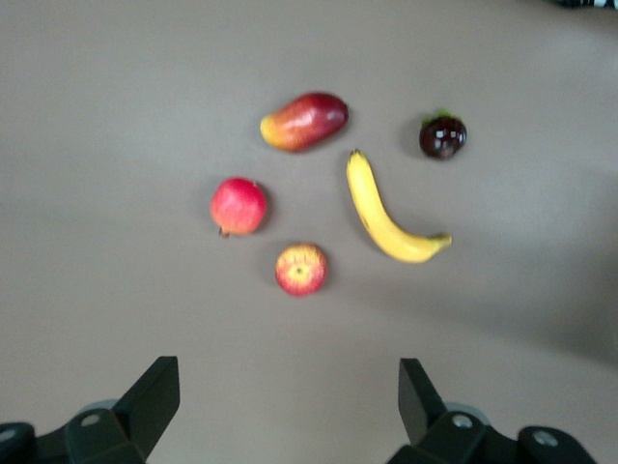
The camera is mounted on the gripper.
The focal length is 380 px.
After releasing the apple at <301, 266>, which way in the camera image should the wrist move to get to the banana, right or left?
right
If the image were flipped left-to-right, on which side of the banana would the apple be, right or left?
right
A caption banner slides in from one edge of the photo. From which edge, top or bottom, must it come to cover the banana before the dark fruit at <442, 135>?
bottom
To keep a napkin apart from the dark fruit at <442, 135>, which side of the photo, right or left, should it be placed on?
left
